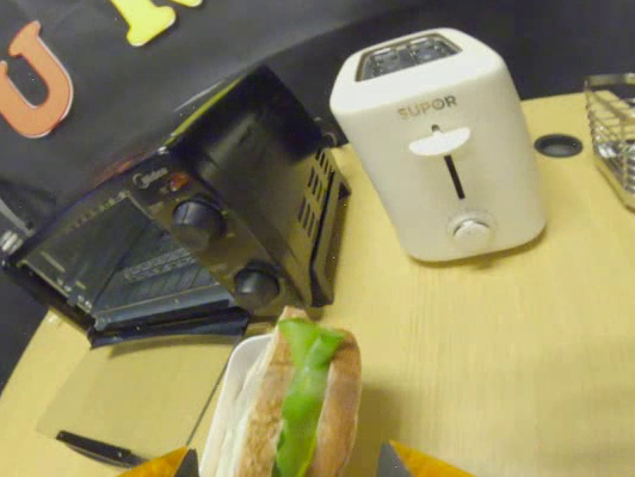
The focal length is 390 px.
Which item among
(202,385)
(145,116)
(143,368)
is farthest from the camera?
(145,116)

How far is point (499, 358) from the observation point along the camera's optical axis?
236 millimetres

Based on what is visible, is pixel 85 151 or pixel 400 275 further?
pixel 85 151

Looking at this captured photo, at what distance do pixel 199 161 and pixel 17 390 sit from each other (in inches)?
29.84

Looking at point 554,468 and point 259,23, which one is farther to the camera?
point 259,23

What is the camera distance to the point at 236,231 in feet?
0.85

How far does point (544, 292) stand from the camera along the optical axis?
25.8cm

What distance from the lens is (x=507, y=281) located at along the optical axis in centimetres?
28.4

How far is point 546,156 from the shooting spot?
1.227 ft

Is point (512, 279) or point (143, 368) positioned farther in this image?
point (143, 368)

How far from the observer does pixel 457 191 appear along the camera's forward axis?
27.5 cm

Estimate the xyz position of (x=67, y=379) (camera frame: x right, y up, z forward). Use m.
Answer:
(-0.399, -0.241, 0.473)

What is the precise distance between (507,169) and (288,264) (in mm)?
188

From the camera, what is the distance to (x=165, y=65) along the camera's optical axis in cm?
63.3

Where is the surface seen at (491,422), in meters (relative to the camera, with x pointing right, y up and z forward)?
(0.117, -0.126, 0.201)

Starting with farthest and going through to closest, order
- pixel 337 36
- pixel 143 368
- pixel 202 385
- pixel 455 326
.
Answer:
pixel 337 36 > pixel 143 368 > pixel 202 385 > pixel 455 326

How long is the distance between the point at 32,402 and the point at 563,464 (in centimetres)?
76.1

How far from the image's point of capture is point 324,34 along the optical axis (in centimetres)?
55.3

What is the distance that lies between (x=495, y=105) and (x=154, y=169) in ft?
0.75

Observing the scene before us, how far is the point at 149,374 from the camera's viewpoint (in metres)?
0.38

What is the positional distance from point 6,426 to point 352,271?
74.5 centimetres

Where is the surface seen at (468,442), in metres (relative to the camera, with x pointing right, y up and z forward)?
(0.102, -0.140, 0.197)

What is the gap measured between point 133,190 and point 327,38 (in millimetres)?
494
